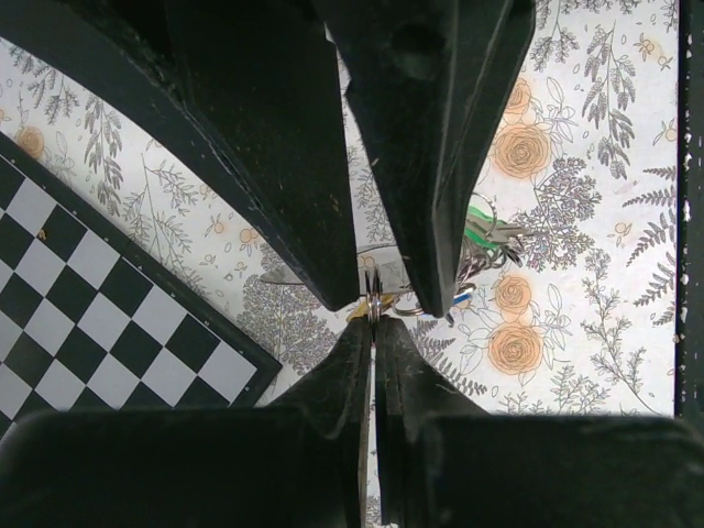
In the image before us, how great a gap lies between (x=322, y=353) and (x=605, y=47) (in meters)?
0.309

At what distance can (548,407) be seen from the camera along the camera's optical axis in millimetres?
343

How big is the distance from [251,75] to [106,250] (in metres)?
0.356

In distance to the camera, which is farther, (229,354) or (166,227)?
(166,227)

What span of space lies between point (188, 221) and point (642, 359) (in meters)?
0.368

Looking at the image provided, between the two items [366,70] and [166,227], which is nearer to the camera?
[366,70]

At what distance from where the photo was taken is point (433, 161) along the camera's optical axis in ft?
0.267

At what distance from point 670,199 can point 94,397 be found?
474 millimetres

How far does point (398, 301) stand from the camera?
14.34 inches

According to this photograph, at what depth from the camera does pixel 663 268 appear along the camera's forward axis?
0.321 meters

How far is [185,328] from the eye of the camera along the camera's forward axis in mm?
383

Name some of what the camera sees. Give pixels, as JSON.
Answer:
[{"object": "thin wire ring", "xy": [373, 295]}]

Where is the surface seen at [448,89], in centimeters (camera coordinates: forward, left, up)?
(7.3, -1.5, 2.7)

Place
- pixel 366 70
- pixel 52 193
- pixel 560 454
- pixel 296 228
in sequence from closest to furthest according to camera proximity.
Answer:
1. pixel 560 454
2. pixel 366 70
3. pixel 296 228
4. pixel 52 193

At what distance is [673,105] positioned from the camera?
1.032 feet

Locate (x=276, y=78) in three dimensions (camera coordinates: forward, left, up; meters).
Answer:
(0.095, 0.015, 0.037)

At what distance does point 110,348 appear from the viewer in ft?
1.307

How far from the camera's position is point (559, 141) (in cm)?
33.3
